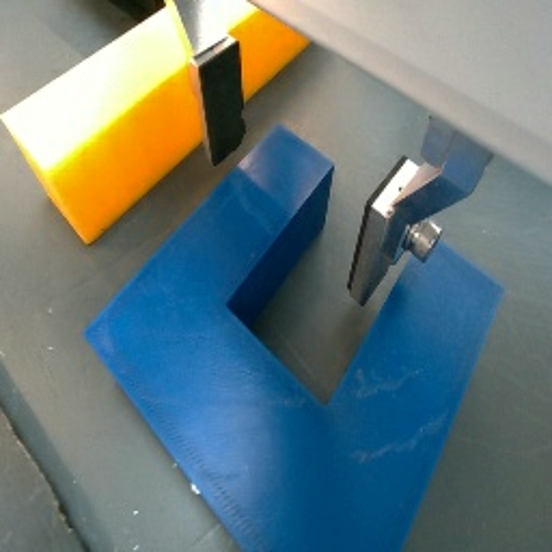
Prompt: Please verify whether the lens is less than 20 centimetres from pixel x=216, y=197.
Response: yep

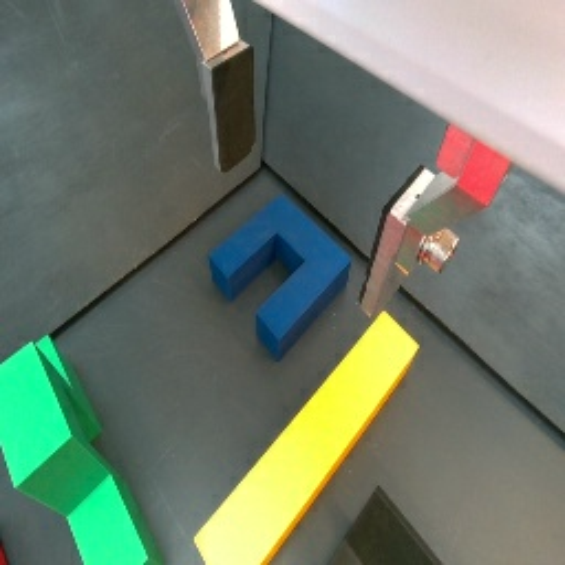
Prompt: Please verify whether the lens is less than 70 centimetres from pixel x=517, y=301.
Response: yep

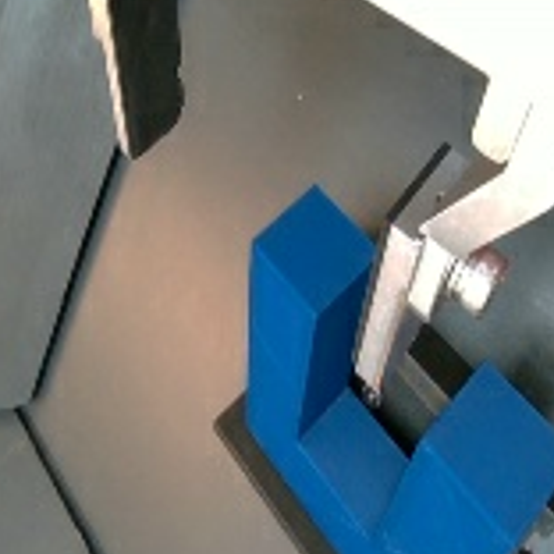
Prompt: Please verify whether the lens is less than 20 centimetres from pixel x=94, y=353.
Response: nope

